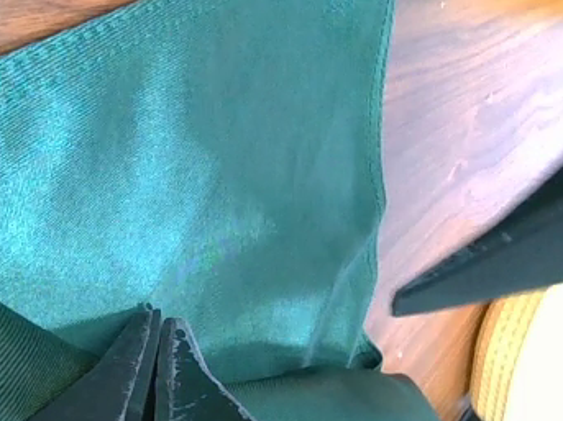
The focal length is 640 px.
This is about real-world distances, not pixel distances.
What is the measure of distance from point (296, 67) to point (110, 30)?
68 millimetres

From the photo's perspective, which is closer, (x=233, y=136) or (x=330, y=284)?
(x=233, y=136)

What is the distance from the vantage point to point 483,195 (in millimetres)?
397

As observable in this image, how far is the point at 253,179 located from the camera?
17.1 cm

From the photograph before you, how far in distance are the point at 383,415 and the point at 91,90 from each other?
15.7cm

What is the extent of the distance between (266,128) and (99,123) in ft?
0.198

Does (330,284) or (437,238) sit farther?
(437,238)

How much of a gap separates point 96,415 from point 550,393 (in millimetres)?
538

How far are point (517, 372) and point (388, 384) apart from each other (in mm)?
272

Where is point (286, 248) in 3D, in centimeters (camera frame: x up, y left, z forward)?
(-1.2, -0.1, 19.7)

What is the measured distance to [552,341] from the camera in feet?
1.717

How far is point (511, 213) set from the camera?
20.2cm

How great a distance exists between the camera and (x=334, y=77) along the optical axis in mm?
192

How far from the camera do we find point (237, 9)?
0.481 ft

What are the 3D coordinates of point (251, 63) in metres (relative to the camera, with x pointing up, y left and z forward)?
(0.036, 0.007, 0.156)

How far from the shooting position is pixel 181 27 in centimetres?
13.2

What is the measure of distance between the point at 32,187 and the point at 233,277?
7.9 cm

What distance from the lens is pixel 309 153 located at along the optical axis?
0.192 meters

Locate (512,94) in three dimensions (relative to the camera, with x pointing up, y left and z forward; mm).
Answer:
(67, -131, 386)

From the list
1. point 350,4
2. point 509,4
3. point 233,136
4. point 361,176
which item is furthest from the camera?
point 509,4

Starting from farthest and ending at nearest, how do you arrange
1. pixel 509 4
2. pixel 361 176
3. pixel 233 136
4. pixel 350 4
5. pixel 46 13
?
pixel 509 4
pixel 361 176
pixel 350 4
pixel 233 136
pixel 46 13

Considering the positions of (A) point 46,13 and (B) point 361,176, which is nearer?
(A) point 46,13

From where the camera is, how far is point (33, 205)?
110 millimetres
